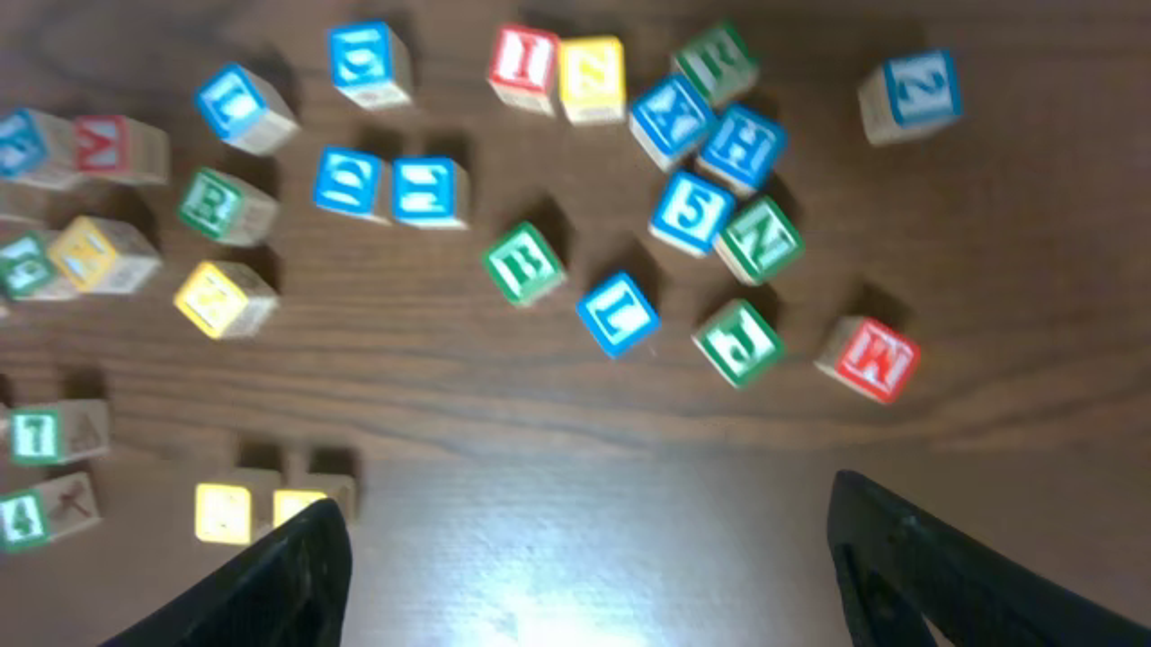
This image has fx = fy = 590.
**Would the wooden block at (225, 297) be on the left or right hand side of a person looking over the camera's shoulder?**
Left.

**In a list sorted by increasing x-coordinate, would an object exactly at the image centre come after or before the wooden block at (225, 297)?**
After.

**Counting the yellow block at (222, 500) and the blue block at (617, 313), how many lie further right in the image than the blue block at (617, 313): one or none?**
None.

